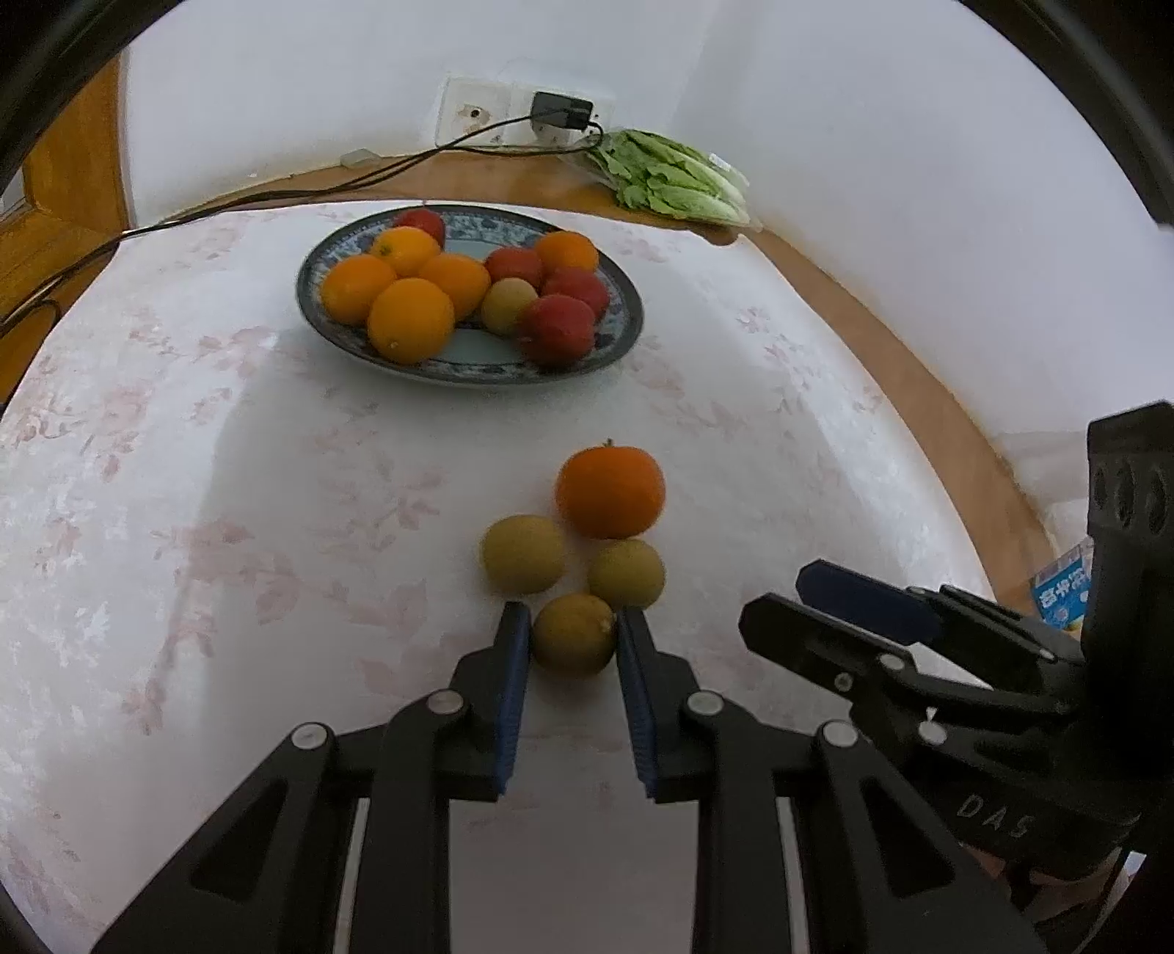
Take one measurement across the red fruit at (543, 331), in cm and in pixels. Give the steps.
True size ≈ 3.1 cm
Opposite edges: (515, 331), (593, 331)
Size in the image = 593 - 515 = 78 px
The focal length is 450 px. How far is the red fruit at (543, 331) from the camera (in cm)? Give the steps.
Distance from the camera = focal length * true size / size in the image = 450 * 3.1 / 78 = 17.9 cm
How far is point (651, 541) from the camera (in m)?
0.16
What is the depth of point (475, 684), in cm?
8.4
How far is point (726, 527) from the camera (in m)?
0.17
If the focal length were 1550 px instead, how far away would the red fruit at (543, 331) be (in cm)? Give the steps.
Distance from the camera = focal length * true size / size in the image = 1550 * 3.1 / 78 = 61.6 cm
